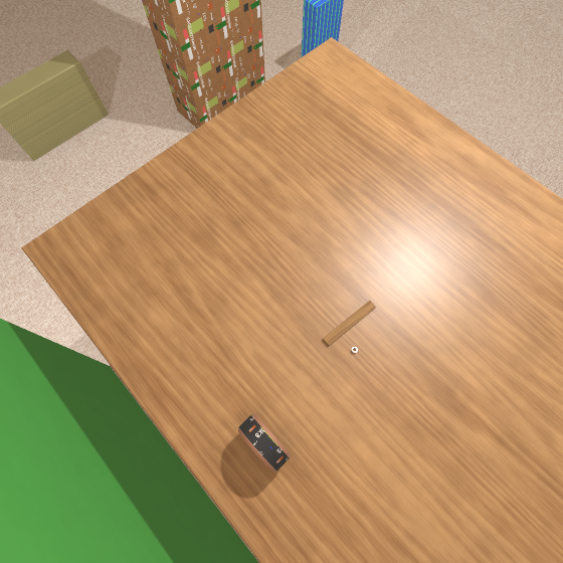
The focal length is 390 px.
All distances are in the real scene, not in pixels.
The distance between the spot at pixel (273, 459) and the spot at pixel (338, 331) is 24.3 cm.
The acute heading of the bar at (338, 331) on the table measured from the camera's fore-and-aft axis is 52°.
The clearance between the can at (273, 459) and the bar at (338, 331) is 17.0 cm.
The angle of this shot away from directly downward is 22°.
